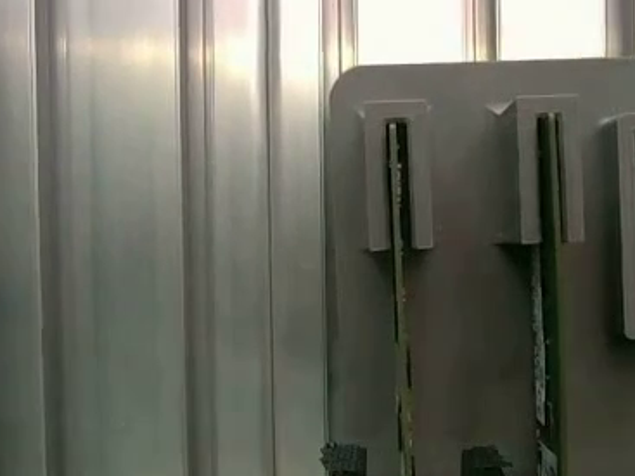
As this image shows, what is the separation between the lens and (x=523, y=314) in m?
0.180

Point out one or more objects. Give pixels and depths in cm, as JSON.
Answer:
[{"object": "ram", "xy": [400, 296], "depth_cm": 16.1}]

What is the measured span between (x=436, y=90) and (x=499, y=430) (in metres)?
0.094

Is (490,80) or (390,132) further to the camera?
(490,80)

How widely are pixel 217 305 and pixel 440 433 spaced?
7.1 centimetres

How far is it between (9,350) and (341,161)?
107mm

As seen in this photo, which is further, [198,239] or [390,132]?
[198,239]

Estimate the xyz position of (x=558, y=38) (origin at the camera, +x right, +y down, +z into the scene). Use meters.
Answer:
(0.067, -0.056, 0.186)

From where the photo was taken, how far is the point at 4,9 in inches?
7.81

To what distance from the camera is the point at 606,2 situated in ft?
0.614

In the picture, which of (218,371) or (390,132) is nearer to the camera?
(390,132)

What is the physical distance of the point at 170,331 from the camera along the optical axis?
19.6 centimetres

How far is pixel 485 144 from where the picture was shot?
0.181 metres

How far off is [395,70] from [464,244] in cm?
5.1

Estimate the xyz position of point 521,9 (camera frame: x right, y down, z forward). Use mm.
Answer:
(57, -64, 187)

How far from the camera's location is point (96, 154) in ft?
0.649

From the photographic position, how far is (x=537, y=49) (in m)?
0.187

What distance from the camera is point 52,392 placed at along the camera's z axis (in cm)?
19.9
